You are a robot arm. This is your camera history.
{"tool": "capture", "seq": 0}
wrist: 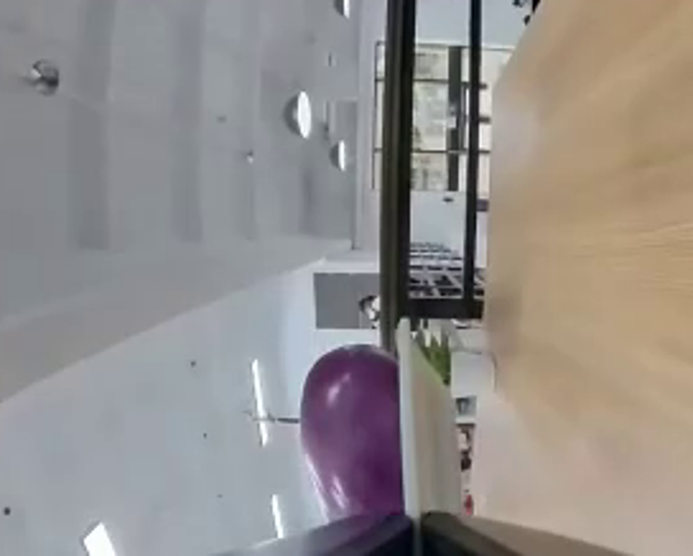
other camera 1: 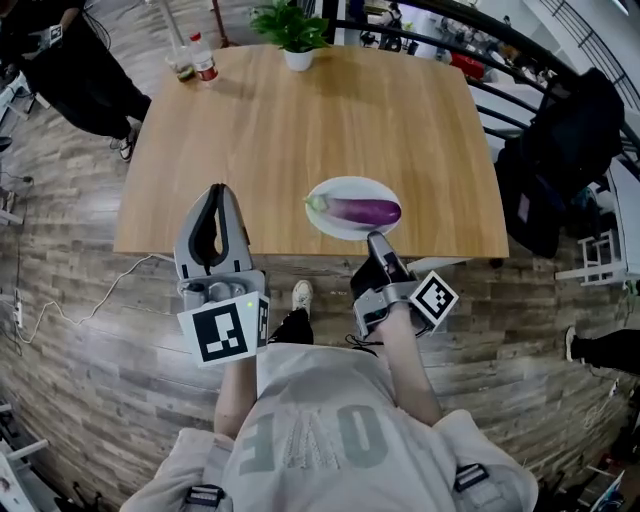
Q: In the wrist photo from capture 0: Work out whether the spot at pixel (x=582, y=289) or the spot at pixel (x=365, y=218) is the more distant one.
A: The spot at pixel (x=365, y=218), it's more distant.
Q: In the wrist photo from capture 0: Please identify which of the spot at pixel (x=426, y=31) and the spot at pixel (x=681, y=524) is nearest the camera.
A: The nearer one is the spot at pixel (x=681, y=524).
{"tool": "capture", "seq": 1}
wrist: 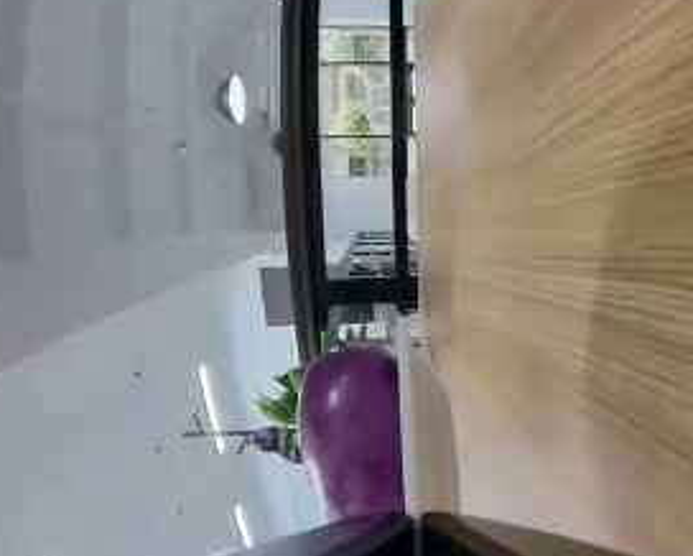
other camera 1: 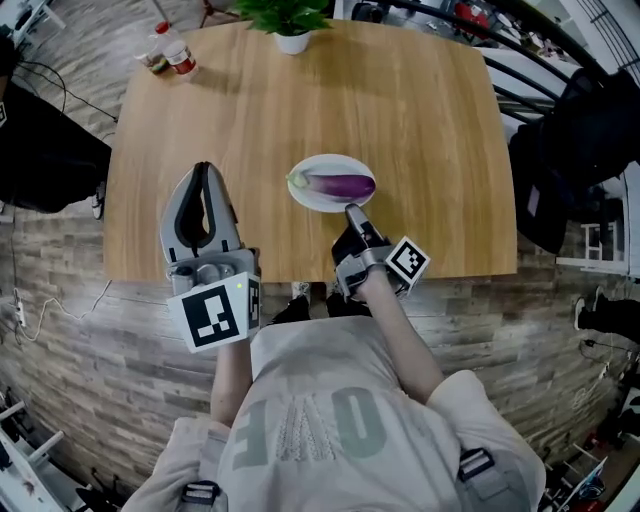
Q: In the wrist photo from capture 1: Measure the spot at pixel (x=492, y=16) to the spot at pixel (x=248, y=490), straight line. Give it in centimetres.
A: They're about 706 cm apart.
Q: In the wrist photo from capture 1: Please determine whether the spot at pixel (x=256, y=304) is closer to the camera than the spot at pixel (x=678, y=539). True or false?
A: False.
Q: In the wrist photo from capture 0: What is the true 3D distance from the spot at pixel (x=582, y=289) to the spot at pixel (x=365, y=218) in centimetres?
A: approx 671 cm
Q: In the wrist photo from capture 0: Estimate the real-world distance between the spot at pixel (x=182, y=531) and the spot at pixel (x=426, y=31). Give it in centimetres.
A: approx 906 cm
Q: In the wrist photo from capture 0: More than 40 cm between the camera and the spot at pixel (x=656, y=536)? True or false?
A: False.
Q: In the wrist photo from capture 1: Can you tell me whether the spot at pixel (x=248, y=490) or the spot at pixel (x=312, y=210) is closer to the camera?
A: It looks like the spot at pixel (x=312, y=210) is nearer.
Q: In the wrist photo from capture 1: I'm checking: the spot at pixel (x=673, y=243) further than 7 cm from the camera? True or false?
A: True.
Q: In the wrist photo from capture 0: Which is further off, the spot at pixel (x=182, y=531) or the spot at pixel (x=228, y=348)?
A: That would be the spot at pixel (x=228, y=348).
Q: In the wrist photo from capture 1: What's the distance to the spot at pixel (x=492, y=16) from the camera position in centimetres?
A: I'd estimate 24 cm.
